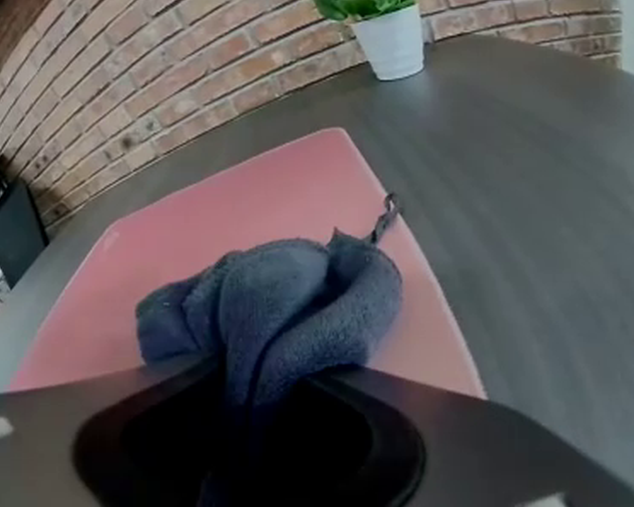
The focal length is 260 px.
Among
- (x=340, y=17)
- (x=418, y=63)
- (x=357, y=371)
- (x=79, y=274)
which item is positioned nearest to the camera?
(x=357, y=371)

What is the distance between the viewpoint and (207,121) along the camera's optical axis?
52.8 cm

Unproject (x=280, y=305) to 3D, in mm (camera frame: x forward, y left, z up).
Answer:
(99, 14, -20)

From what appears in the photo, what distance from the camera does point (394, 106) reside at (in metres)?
0.276

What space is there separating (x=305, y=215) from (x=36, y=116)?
90.5cm

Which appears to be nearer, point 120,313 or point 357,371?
point 357,371

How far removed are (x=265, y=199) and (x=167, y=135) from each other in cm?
51.3

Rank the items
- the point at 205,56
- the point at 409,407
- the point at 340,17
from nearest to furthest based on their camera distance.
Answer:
the point at 409,407
the point at 340,17
the point at 205,56

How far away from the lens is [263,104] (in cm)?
52.0

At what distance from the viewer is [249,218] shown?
0.705ft

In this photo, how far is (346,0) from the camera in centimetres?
26.8

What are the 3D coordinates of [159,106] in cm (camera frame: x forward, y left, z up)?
(48.1, 36.9, 35.8)

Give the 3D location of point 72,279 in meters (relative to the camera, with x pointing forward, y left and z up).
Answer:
(0.261, 0.337, -0.048)

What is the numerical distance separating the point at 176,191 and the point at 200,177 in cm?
4.3

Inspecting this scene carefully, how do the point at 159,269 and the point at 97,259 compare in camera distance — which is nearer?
the point at 159,269

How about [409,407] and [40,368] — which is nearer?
[409,407]

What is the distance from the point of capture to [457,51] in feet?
1.155

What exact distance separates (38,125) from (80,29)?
35.1cm

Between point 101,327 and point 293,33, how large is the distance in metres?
0.597

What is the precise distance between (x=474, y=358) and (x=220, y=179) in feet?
1.000

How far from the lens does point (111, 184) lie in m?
0.610

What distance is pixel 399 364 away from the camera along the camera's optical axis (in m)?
0.106

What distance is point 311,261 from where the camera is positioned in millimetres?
118
